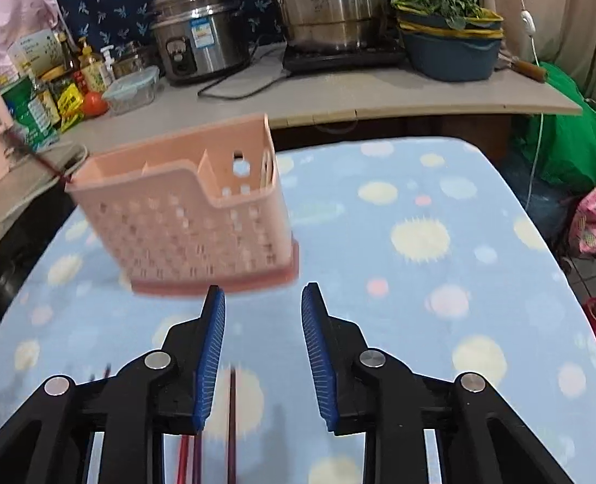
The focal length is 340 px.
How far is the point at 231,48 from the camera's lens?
2.487ft

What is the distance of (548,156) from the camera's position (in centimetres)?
64.2

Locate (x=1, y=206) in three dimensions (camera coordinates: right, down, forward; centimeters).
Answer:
(-53.5, -5.3, 43.6)

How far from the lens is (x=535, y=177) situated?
2.315 ft

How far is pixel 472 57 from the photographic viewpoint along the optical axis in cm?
51.9

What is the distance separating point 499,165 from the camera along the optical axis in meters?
0.763

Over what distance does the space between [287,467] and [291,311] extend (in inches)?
5.46

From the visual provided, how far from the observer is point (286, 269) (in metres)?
0.314

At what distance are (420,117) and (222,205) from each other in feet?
1.480

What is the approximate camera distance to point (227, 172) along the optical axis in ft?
0.983

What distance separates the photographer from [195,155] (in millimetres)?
289

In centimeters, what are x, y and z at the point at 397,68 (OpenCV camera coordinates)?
(23.5, -38.3, 66.5)

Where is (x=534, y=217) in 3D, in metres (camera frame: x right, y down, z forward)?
(0.682, -0.052, 0.794)

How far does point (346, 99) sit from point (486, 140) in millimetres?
349

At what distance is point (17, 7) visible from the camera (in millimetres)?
601

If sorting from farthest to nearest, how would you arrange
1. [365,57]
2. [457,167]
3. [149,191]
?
[365,57], [457,167], [149,191]

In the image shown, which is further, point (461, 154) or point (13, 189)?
point (13, 189)

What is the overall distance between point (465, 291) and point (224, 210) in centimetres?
22.1

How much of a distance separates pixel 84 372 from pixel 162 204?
0.637 ft

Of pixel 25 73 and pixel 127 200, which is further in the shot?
pixel 25 73

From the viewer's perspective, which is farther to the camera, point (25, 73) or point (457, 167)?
point (25, 73)

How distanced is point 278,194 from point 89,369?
252 mm

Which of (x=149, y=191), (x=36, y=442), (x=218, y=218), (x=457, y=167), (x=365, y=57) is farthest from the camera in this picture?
(x=365, y=57)
